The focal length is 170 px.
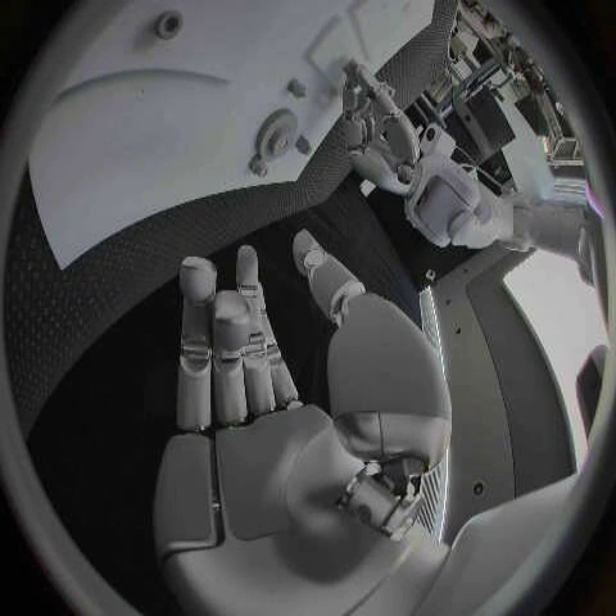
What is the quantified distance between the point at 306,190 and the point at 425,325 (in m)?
2.086

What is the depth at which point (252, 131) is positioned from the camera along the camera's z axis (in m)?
0.147

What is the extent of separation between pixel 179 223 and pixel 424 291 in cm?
277.4

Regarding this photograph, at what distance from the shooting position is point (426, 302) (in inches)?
79.56

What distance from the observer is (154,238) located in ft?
0.486

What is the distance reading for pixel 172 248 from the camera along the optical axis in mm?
189

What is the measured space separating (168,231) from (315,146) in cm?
27.9

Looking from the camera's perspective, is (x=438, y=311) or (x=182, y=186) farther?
(x=438, y=311)

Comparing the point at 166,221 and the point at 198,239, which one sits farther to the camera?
the point at 198,239

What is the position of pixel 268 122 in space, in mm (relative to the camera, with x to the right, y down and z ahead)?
(-40, -165, 148)

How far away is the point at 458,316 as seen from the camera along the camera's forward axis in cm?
147.3

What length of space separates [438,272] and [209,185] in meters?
2.801

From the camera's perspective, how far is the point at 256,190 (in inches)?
10.32

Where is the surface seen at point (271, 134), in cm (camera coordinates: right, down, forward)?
(-3.8, -15.9, 15.8)

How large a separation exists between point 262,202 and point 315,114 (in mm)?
165

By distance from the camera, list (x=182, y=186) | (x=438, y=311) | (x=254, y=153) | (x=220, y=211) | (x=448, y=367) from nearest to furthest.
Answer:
(x=182, y=186) → (x=254, y=153) → (x=220, y=211) → (x=448, y=367) → (x=438, y=311)

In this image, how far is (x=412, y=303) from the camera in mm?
1964

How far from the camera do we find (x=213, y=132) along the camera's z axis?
0.374 ft

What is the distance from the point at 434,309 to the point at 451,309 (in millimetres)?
234

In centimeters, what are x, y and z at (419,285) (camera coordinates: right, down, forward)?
(175.3, -26.2, 229.6)

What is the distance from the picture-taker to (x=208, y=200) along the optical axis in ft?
0.621

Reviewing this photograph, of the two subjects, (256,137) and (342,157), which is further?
(342,157)

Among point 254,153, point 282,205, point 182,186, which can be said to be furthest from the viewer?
point 282,205
